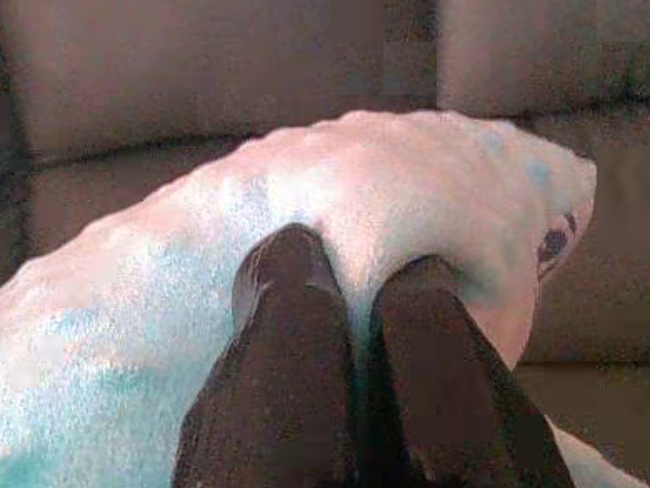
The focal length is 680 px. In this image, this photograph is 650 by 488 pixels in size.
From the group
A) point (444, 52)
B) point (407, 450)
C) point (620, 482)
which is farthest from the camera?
point (444, 52)

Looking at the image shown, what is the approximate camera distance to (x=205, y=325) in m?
0.104

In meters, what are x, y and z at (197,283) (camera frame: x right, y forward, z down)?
(-0.021, 0.112, 0.007)

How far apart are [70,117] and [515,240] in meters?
0.777

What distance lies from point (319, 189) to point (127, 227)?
45 mm

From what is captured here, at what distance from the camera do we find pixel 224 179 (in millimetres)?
135

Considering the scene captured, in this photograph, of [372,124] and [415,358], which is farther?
[372,124]

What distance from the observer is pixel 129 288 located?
0.373ft

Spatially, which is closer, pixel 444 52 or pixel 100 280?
pixel 100 280

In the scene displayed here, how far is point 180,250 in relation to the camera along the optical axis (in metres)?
0.120

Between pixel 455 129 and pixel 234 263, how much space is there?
7.7 centimetres

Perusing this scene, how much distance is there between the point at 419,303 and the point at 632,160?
0.693 meters

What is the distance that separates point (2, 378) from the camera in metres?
0.099

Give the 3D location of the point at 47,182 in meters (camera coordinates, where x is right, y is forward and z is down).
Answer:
(-0.357, 0.852, -0.079)

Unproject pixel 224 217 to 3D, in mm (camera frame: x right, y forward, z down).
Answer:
(-19, 125, -5)

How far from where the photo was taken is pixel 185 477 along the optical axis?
0.060m

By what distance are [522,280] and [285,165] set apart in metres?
0.047

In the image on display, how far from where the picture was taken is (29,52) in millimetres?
785

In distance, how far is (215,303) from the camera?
0.354ft

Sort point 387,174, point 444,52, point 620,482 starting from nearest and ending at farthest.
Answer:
point 620,482
point 387,174
point 444,52

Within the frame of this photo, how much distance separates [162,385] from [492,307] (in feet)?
0.175

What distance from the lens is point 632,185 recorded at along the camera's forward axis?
27.26 inches

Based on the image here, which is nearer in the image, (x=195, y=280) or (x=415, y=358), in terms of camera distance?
(x=415, y=358)
